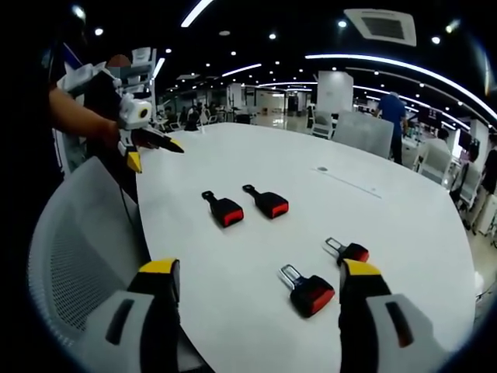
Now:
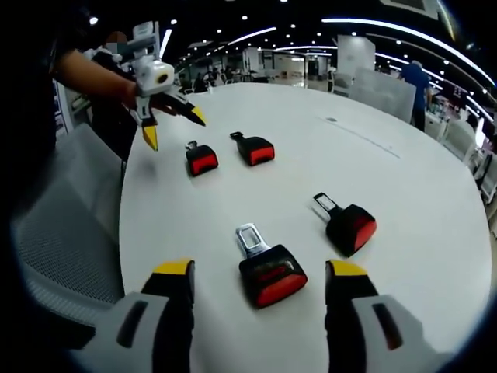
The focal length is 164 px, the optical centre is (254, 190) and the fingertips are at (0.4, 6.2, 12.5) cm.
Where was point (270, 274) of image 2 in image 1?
[313, 295]
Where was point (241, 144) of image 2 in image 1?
[257, 198]
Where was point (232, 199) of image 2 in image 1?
[265, 247]
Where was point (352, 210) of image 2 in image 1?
[352, 247]
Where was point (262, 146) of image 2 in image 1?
[280, 203]
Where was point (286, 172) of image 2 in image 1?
[300, 223]
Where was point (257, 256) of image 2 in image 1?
[302, 284]
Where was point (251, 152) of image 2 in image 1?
[273, 208]
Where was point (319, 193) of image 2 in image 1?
[329, 238]
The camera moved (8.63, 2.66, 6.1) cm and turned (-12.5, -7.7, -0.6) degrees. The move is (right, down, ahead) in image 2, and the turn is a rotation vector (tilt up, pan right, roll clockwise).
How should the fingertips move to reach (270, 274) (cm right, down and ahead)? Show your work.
In image 1: (313, 295)
Lens distortion: too large to triangulate
Estimated depth ≈ 11.8 cm
Right of the camera ≈ 1.3 cm
Down from the camera ≈ 6.7 cm
Offset = (right, down, depth) − fingertips = (1.3, 6.7, 11.8) − (0.4, 6.2, 12.5) = (0.9, 0.5, -0.7) cm
Between the fingers? yes
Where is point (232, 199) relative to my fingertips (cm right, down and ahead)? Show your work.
In image 1: (265, 247)
Lens distortion: small
Without the rotation = (265, 247) rotated by (12.5, 7.7, 0.6) degrees = (286, 210)
Parallax in x = 286 − 232 = 54 px
Pixels from centre = 286 − 254 = 32 px
Depth = (focal length × move right − pixels from centre × move ahead) / parallax = (164 × 8.63 − 32 × 6.1) / 54 = (1415.32 − 195.2) / 54 = 1220.12 / 54 = 22.6 cm
Right of the camera = (x − centre x) × depth / focal length = (232 − 254) × 22.6 / 164 = -3.0 cm
Down from the camera = (y − centre y) × depth / focal length = (199 − 190) × 22.6 / 164 = 1.2 cm
Offset = (right, down, depth) − fingertips = (-3.0, 1.2, 22.6) − (0.4, 6.2, 12.5) = (-3.4, -5.0, 10.1) cm
Between the fingers? no
